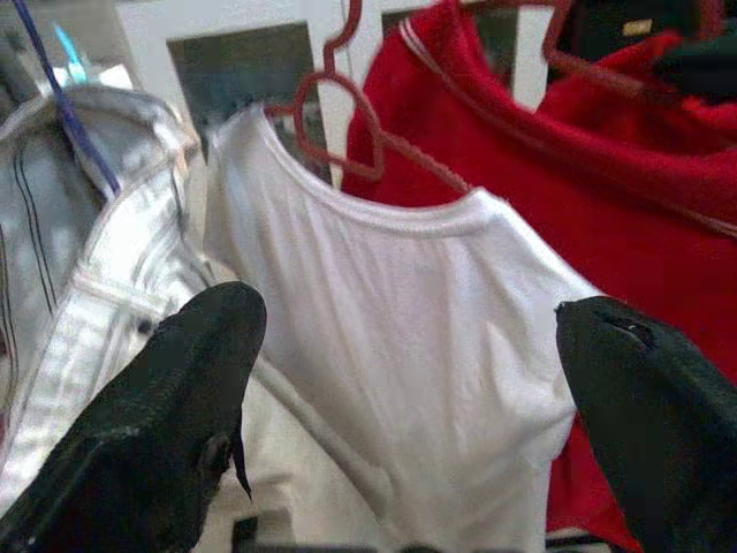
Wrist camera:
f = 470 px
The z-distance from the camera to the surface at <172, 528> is 65 mm.
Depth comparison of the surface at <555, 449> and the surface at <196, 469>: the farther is the surface at <555, 449>.
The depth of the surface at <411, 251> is 293 mm.
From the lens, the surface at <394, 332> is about 334 mm away.
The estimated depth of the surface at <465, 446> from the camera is 333 mm.
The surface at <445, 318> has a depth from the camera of 295 mm.
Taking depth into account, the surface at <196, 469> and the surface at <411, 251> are 235 mm apart.
